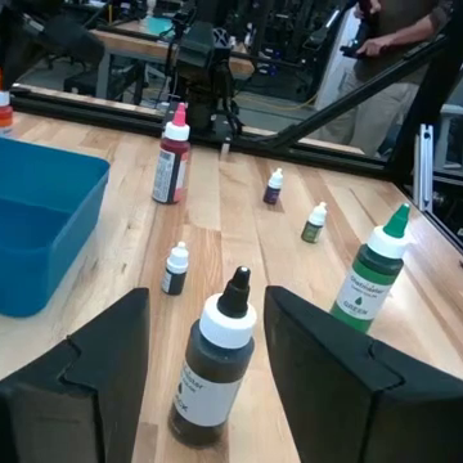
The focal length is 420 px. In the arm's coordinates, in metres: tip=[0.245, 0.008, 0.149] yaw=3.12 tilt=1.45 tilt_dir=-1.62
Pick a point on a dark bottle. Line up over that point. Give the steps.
Dark bottle: at (215, 354)
Going straight down, the gripper lands: below the picture
Gap right in the picture ≈ 0.026 m
Gap up in the picture ≈ 0.074 m
Picture right, in the arm's axes = (cos(yaw), sin(yaw)) = (cos(3.12), sin(3.12)) = (-1.000, 0.022)
Picture up, in the arm's axes = (-sin(yaw), cos(yaw)) = (-0.022, -1.000)
Move = gap right × picture right + gap up × picture up = 0.026 × (-1.000, 0.022) + 0.074 × (-0.022, -1.000) = (-0.028, -0.073) m
Goal = tip + move = (0.245, 0.008) + (-0.028, -0.073) = (0.217, -0.065) m
Length of the move = √((-0.028)² + (-0.073)²) = 0.078 m
Already lined up (within 0.02 m)? 0.078 ≥ 0.02, so no
